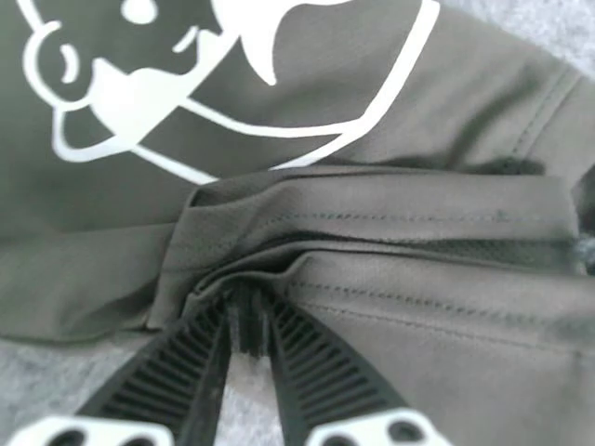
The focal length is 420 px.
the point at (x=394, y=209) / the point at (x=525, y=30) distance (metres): 0.10
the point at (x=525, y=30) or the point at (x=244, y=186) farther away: point at (x=525, y=30)
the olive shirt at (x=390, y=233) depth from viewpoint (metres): 0.13
